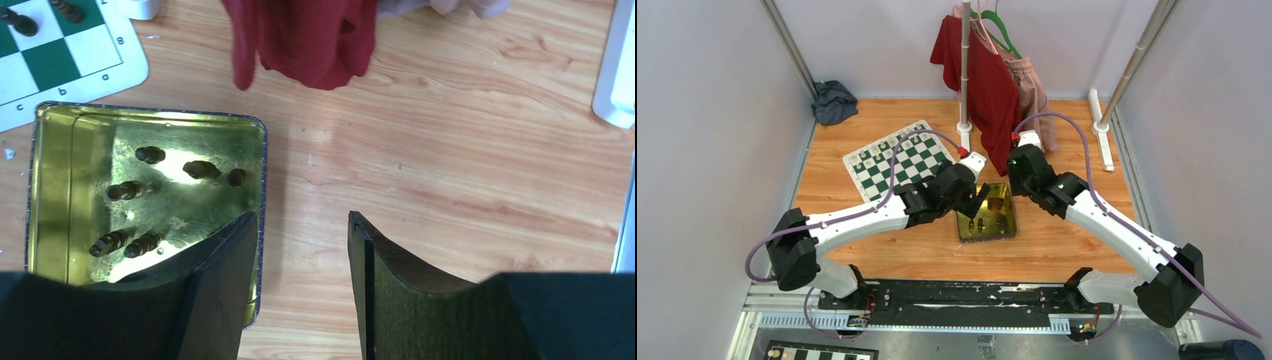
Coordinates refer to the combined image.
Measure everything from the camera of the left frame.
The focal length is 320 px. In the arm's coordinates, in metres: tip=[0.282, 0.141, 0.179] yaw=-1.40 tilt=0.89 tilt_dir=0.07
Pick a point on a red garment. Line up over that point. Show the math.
Red garment: at (299, 38)
Spot straight below the gripper: (288, 201)
Offset right in the picture ≈ 0.001 m
Offset up in the picture ≈ 0.098 m
Picture right, in the arm's axes = (cos(yaw), sin(yaw)) = (cos(-1.40), sin(-1.40)) = (0.170, -0.985)
Picture up, in the arm's axes = (-sin(yaw), cos(yaw)) = (0.985, 0.170)
Move = offset right × picture right + offset up × picture up = 0.001 × (0.170, -0.985) + 0.098 × (0.985, 0.170) = (0.097, 0.016) m
Target = tip + move = (0.282, 0.141) + (0.097, 0.016) = (0.379, 0.157) m
Length of the move = √(0.097² + 0.016²) = 0.098 m
Already lined up (within 0.02 m)? 0.098 ≥ 0.02, so no
